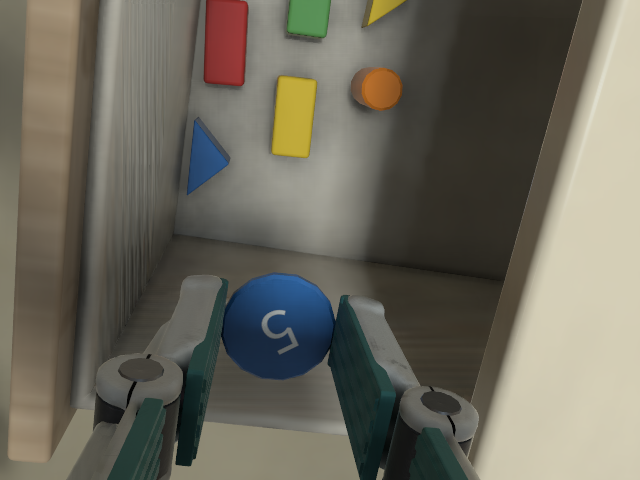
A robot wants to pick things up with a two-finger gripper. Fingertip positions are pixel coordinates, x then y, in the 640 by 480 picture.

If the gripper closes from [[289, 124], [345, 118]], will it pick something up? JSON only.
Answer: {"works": false, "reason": "finger_hits_object"}

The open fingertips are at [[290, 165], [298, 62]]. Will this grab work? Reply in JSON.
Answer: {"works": true}

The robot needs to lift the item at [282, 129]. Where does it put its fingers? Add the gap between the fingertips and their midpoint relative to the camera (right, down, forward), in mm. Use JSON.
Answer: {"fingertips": [[259, 111], [325, 119]], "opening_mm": 53, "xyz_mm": [-22, -99, 475]}

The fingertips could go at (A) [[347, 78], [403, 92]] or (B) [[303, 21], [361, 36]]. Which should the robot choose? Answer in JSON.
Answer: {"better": "A", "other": "misses"}

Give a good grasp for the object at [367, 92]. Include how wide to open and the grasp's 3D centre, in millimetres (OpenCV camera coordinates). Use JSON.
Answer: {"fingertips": [[366, 121], [383, 53]], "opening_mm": 51, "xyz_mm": [42, -115, 452]}

